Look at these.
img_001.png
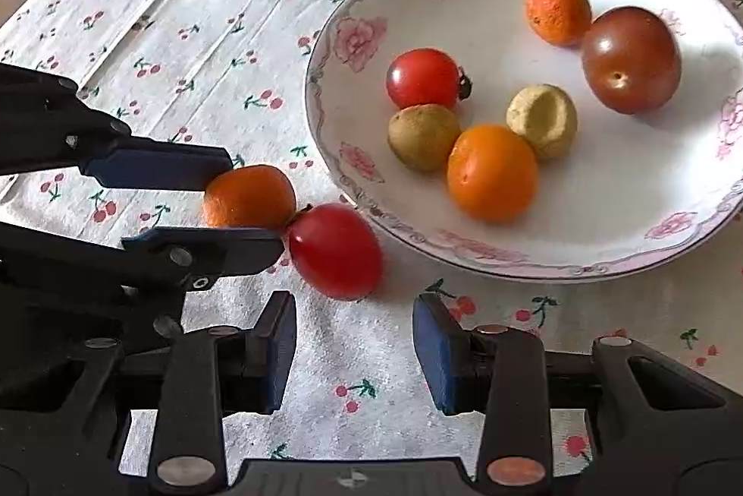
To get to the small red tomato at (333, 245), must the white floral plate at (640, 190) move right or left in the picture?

Left.

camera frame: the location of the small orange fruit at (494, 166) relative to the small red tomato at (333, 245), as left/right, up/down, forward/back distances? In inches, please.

2.0 inches to the right, then 1.0 inches up, then 0.2 inches back.

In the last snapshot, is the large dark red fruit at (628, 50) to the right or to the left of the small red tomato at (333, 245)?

Right.

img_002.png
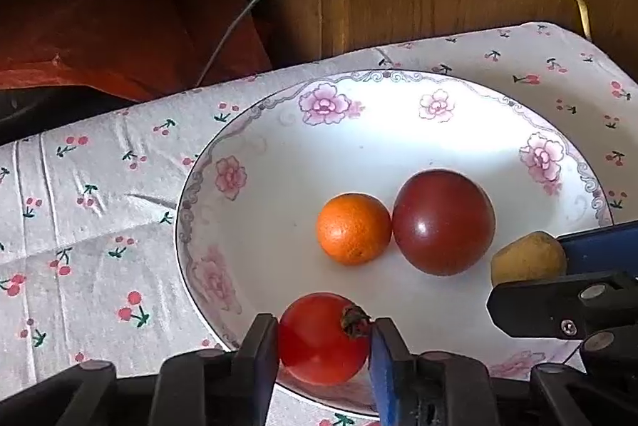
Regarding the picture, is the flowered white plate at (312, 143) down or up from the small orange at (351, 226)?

Up.

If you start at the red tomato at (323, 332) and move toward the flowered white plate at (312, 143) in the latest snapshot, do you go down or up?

Up.

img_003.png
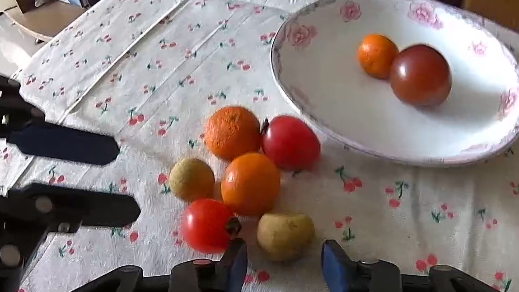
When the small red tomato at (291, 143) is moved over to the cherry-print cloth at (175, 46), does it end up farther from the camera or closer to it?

Farther.

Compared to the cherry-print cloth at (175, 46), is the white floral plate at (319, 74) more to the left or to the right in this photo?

Right.

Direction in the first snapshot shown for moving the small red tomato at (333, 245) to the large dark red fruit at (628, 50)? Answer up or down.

Up.

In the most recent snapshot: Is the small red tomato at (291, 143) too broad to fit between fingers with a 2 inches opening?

Nope.

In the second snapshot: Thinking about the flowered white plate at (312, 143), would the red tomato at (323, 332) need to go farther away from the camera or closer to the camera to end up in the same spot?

Farther.

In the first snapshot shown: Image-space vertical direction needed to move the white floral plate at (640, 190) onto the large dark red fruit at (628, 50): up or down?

Up.

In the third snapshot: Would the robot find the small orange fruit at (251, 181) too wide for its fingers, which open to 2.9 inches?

Nope.

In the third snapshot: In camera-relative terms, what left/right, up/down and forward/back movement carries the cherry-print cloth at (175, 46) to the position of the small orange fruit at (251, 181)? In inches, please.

3.2 inches to the right, then 4.4 inches down, then 4.1 inches back.

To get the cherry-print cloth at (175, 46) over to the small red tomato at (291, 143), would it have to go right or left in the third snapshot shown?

Right.

